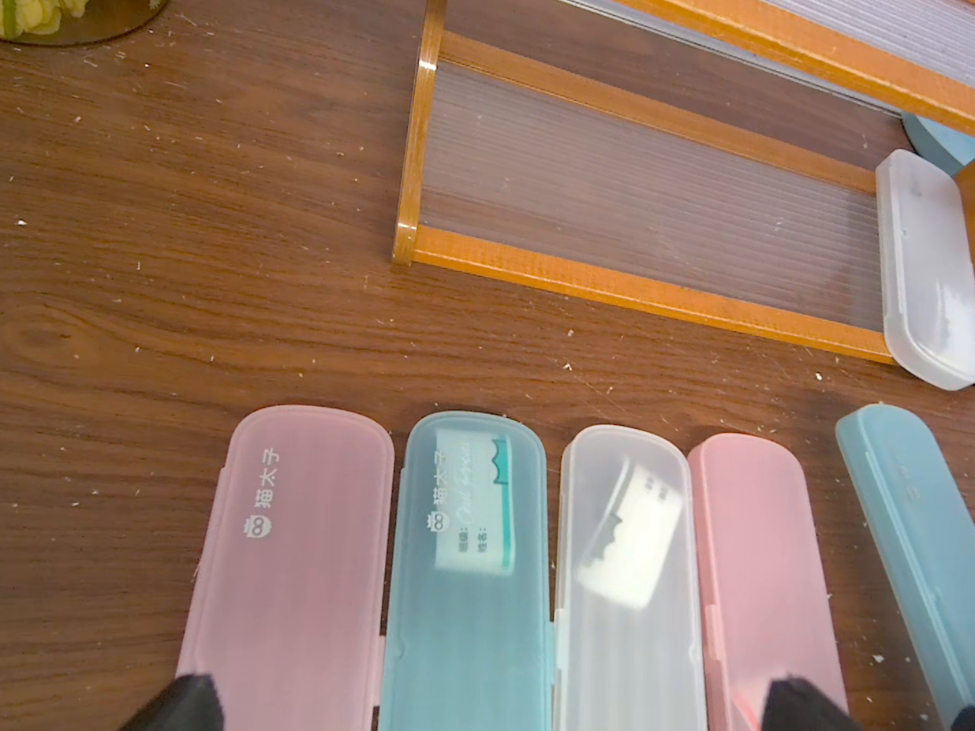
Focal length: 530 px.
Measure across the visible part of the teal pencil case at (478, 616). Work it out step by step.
Actual span ≈ 7.5 cm
Opposite edges: (388, 615), (548, 617)
Apparent span = √((548 - 388)² + (617 - 615)²) = 160 px
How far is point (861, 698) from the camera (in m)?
0.310
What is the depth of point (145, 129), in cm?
31.0
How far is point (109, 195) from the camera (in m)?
0.288
